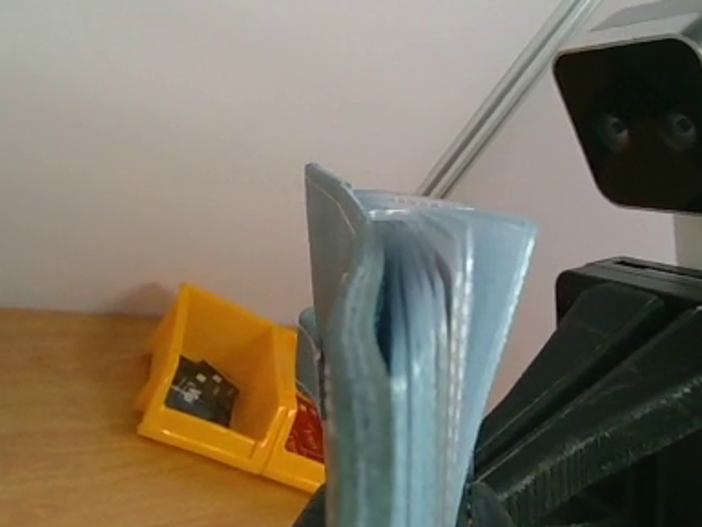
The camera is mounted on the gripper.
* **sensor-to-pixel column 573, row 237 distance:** 84.7 centimeters
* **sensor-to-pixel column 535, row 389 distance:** 14.6 centimeters
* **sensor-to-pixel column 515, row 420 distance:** 14.0 centimeters
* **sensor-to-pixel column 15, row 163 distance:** 59.5 centimeters
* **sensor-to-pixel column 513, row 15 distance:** 82.5 centimeters
